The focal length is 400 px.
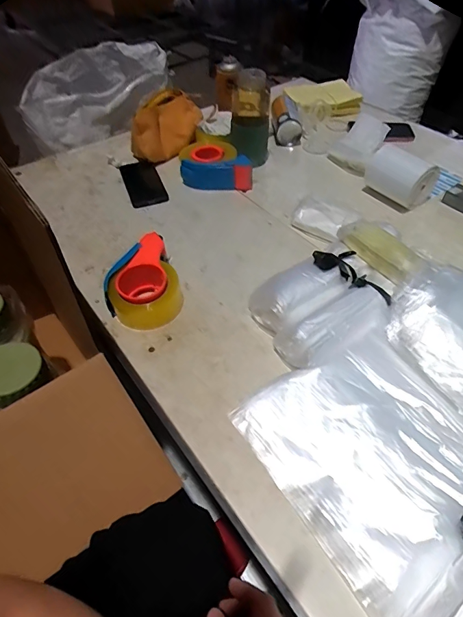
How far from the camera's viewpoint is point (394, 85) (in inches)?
76.01

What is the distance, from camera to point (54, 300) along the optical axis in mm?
893

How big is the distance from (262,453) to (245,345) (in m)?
0.167

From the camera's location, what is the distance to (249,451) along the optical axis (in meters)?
0.494

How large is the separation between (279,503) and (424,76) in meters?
2.124

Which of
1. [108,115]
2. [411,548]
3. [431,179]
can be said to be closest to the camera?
[411,548]

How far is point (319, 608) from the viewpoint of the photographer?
0.394 meters

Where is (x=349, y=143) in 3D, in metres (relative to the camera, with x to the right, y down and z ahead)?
(0.273, -0.381, 0.918)

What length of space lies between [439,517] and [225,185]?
70.7 cm

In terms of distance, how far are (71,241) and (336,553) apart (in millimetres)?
673

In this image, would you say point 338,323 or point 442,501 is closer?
point 442,501

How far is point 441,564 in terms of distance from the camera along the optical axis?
1.282 feet

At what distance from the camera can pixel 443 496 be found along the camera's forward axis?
428 mm

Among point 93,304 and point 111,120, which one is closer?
point 93,304

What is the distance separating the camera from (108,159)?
3.076 feet

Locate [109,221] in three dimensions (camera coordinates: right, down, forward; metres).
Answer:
(-0.248, -0.177, 0.810)

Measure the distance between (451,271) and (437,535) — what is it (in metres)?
0.363

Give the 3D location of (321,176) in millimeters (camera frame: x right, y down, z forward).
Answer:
(214, -313, 943)

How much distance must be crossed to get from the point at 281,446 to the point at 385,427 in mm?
129

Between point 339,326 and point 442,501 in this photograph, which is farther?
point 339,326

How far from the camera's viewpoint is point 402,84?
1917 mm

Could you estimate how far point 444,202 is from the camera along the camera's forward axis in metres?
0.828

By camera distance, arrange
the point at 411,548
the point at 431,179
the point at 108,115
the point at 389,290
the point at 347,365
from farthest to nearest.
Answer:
the point at 108,115 > the point at 431,179 > the point at 389,290 > the point at 347,365 > the point at 411,548
